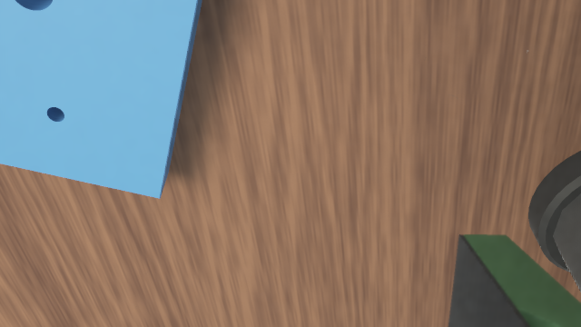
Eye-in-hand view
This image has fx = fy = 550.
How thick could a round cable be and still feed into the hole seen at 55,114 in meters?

0.008 m.

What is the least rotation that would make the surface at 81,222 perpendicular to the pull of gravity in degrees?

0 degrees.

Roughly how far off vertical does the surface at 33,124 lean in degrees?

90 degrees.

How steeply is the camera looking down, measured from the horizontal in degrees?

55 degrees.

